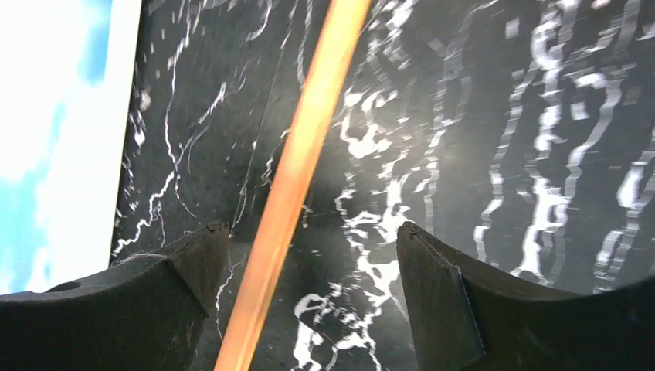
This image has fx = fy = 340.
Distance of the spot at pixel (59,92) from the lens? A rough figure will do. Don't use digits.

One hundred ninety-one millimetres

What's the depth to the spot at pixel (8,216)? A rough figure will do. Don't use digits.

One hundred ninety-seven millimetres

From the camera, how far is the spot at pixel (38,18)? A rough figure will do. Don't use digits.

One hundred eighty-six millimetres

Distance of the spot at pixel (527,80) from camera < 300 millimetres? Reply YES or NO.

YES

